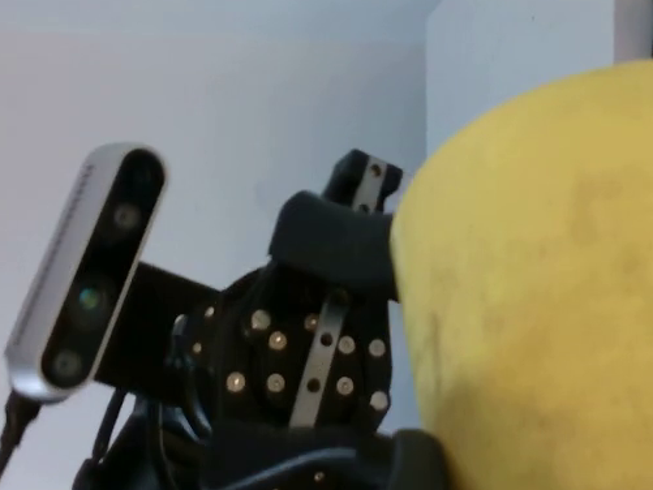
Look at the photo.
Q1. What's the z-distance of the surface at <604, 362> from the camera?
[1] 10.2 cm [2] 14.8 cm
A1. [1]

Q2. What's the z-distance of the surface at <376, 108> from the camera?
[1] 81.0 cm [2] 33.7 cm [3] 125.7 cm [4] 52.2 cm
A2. [3]

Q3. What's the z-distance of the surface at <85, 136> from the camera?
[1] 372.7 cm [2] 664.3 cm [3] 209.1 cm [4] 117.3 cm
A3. [4]

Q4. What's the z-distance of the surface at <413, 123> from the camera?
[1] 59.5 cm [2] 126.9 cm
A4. [2]

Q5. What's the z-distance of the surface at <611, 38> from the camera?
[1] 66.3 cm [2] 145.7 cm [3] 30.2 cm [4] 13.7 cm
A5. [1]

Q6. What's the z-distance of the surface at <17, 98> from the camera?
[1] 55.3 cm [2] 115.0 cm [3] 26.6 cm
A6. [2]

